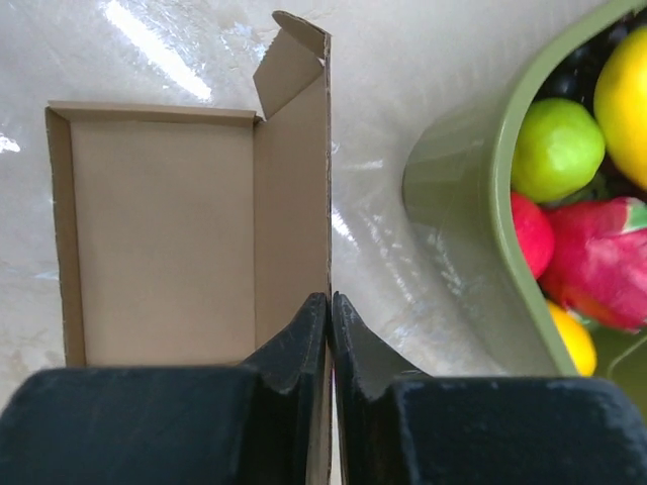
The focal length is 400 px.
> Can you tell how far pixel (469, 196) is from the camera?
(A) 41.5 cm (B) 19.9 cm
(B)
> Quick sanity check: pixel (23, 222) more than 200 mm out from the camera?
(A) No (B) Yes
(B)
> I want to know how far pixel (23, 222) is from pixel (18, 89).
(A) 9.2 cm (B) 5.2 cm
(A)
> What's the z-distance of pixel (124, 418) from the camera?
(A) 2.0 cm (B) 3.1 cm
(B)
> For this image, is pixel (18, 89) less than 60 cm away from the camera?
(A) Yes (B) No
(A)
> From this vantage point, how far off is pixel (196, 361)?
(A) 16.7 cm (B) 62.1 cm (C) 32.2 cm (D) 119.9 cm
(C)
